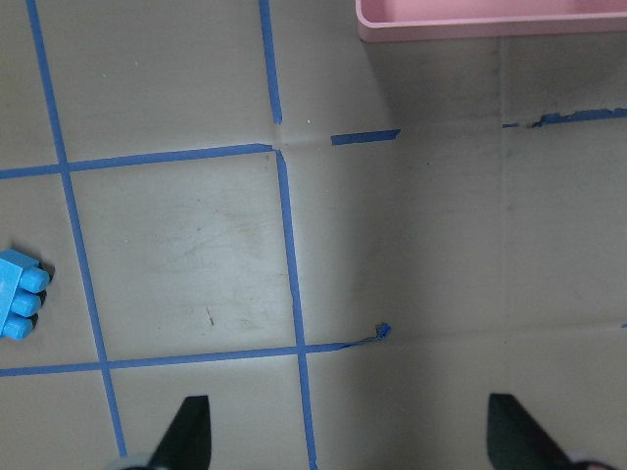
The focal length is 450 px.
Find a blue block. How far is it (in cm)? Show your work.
Pixel: (23, 279)
Edge pixels: (24, 256), (24, 337)
Size in pixels = 337 - 256 = 81 px
Real size ≈ 9.6 cm
Depth = focal length * real size / size in pixels = 450 * 9.6 / 81 = 53.3 cm
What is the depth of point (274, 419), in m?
0.563
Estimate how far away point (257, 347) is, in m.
0.545
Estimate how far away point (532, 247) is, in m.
0.513
